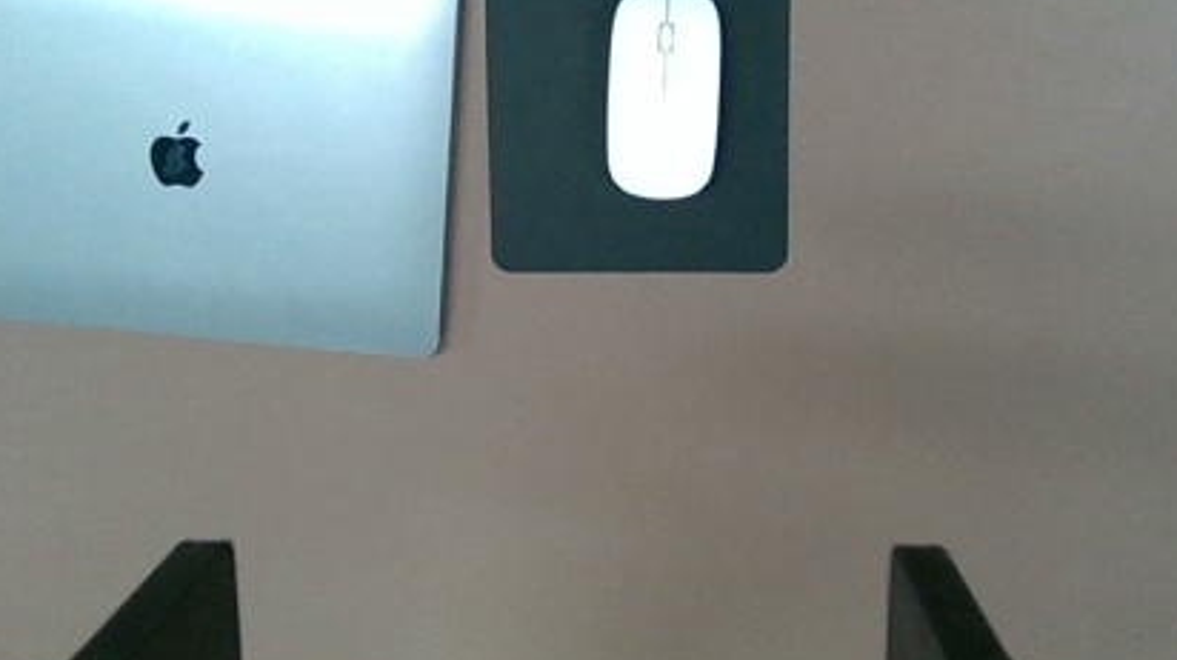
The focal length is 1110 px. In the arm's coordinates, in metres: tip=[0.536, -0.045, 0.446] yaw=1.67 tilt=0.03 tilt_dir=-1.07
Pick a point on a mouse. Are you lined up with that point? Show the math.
Mouse: at (667, 92)
Where the gripper would land: (640, 213)
Gap right in the image ≈ 0.016 m
Gap up in the image ≈ 0.067 m
Image right, in the arm's axes = (cos(yaw), sin(yaw)) = (cos(1.67), sin(1.67)) = (-0.099, 0.995)
Image up, in the arm's axes = (-sin(yaw), cos(yaw)) = (-0.995, -0.099)
Move = gap right · image right + gap up · image up = 0.016 · (-0.099, 0.995) + 0.067 · (-0.995, -0.099) = (-0.068, 0.009) m
Goal = tip + move = (0.536, -0.045) + (-0.068, 0.009) = (0.468, -0.036) m
Length of the move = √((-0.068)² + 0.009²) = 0.069 m
Lined up (within 0.02 m)? 0.069 ≥ 0.02, so no
